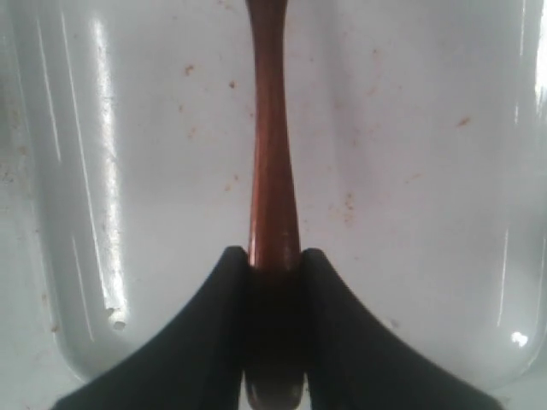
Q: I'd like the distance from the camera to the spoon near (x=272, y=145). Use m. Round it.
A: The depth is 0.11 m.
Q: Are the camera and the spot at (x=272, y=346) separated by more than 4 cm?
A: Yes
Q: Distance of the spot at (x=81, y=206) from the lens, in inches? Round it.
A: Maybe 7 in.
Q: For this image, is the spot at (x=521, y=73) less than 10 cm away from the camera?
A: No
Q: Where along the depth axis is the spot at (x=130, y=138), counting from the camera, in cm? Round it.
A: It's 17 cm away.
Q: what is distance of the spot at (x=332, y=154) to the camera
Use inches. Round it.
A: I'd say 7 in.
